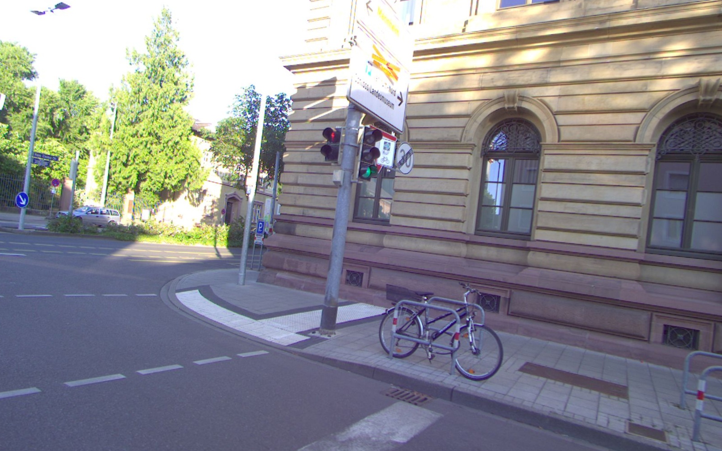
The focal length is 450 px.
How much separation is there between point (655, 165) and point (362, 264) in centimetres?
599

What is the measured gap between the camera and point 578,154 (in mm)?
8398

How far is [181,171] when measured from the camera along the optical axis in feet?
133

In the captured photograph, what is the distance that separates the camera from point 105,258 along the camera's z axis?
13835 mm

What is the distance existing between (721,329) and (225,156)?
25.1 meters

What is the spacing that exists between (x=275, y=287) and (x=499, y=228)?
5.58 m

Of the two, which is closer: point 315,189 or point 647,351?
point 647,351

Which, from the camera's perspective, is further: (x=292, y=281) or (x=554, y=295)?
(x=292, y=281)

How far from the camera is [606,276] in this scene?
7.95 m

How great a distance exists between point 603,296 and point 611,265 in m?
0.55

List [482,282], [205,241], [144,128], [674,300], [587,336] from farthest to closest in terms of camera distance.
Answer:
1. [144,128]
2. [205,241]
3. [482,282]
4. [587,336]
5. [674,300]

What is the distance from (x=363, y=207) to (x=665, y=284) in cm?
670

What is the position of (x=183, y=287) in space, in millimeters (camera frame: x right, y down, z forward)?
(-4094, 1378, 10175)

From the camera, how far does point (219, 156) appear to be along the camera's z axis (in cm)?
2677

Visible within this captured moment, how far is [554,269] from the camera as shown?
27.5 feet

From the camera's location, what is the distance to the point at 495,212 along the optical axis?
31.7ft

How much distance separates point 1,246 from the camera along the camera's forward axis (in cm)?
1270

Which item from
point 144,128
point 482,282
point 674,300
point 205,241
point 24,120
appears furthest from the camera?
point 24,120

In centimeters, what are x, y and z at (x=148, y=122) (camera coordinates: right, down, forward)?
(-1889, -879, 3952)

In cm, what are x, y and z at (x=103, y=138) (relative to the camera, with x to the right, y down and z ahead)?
(-2160, -697, 3725)

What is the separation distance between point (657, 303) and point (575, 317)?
1.25 metres

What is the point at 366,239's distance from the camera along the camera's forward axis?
35.4 ft

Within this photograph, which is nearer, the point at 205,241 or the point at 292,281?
the point at 292,281
